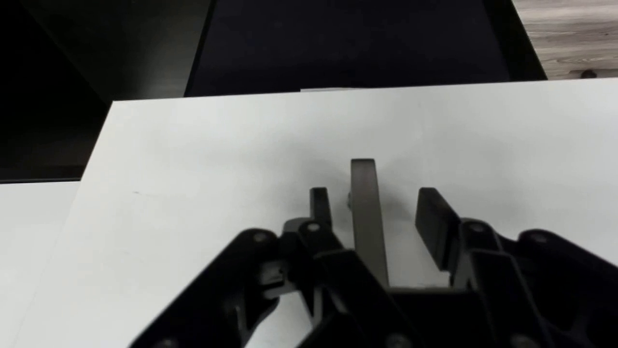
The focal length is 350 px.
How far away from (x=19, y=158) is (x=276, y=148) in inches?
21.47

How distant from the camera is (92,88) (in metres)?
0.716

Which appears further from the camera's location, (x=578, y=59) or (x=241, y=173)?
(x=578, y=59)

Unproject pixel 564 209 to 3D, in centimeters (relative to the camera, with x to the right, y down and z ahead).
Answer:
(13.8, 1.9, 19.3)

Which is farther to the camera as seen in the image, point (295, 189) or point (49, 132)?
point (49, 132)

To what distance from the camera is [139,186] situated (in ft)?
0.730

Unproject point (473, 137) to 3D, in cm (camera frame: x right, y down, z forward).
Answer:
(10.2, -2.4, 22.3)

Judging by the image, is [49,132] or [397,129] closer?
[397,129]

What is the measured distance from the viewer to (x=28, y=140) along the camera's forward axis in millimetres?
580

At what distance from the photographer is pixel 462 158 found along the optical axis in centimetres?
21.6

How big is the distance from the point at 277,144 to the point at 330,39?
0.211 m

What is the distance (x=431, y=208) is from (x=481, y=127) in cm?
10.4

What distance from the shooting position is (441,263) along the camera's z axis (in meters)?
0.142

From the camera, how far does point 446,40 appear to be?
0.380 meters

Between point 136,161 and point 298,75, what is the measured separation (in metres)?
0.191

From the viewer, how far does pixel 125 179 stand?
0.742ft

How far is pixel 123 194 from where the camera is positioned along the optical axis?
0.723 feet

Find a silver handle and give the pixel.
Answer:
(368, 222)
